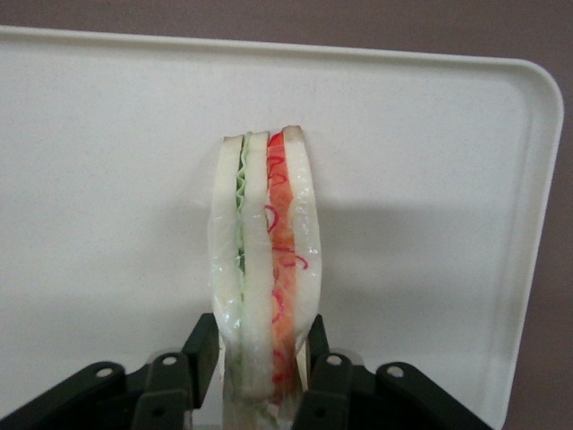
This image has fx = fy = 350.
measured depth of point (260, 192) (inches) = 6
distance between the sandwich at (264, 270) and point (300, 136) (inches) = 3
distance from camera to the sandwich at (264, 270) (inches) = 6
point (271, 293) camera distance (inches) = 5
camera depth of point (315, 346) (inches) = 5
